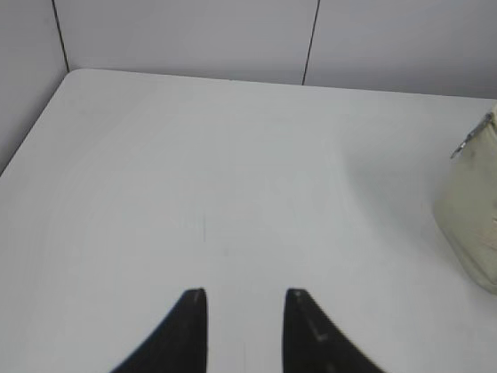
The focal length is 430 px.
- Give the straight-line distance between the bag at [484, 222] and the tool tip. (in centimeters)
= 36.2
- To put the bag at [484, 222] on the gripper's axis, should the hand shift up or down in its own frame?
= down
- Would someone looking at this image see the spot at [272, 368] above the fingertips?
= no
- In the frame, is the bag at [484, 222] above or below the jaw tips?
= above
